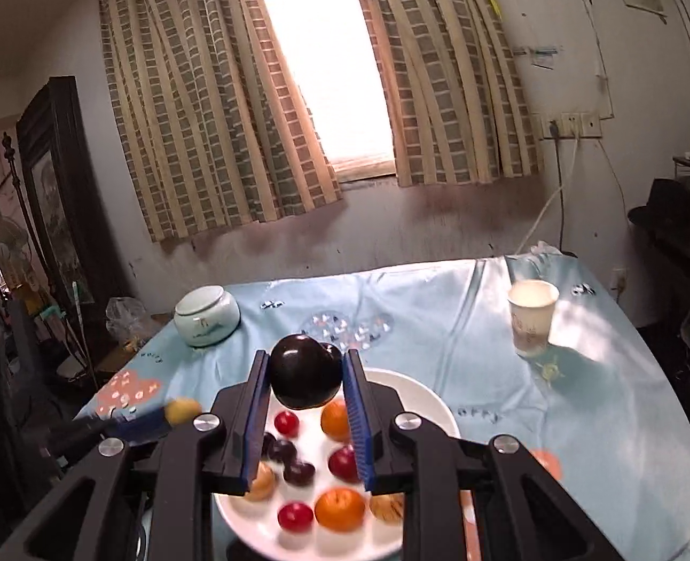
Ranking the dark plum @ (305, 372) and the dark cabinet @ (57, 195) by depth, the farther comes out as the dark cabinet.
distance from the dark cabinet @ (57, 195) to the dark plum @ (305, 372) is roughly 184 centimeters
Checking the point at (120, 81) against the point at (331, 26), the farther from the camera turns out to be the point at (120, 81).
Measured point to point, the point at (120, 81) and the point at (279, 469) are 155 centimeters apart.
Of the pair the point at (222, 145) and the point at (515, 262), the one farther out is the point at (222, 145).
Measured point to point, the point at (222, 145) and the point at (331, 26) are 56 centimeters apart.
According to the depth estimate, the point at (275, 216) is 102 centimeters from the camera.
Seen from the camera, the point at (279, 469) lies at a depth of 31 centimeters.
